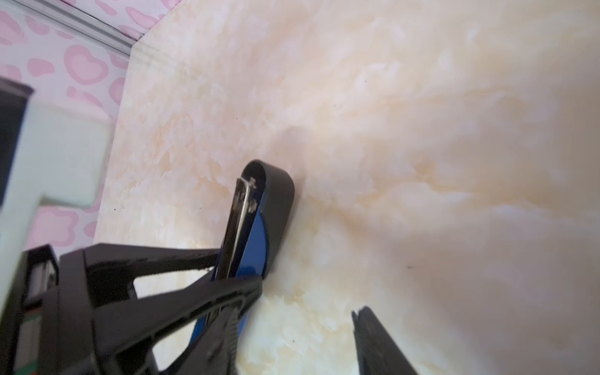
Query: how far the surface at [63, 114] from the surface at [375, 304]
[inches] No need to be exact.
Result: 5 inches
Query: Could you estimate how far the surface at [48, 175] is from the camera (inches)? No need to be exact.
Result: 3 inches
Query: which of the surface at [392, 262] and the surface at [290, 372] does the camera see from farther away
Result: the surface at [290, 372]
